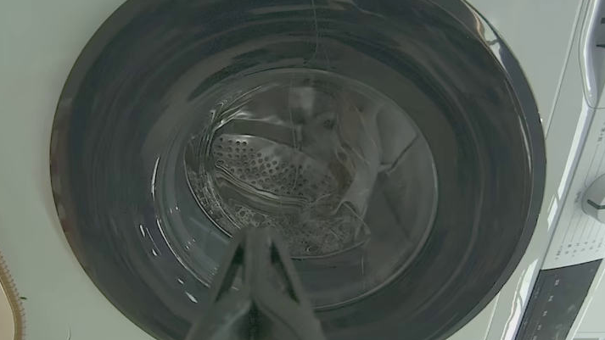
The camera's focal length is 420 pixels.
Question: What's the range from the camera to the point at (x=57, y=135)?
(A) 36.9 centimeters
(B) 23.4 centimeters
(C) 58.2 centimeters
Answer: A

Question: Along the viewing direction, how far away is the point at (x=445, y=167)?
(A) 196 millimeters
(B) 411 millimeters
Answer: B

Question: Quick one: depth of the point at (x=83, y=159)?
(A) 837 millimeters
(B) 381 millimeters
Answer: B

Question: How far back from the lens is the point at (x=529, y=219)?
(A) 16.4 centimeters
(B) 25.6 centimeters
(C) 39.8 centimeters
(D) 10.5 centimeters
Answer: C

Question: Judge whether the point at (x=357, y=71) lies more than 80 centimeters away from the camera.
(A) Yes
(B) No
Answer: B

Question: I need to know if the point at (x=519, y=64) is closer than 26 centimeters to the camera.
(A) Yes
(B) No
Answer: B

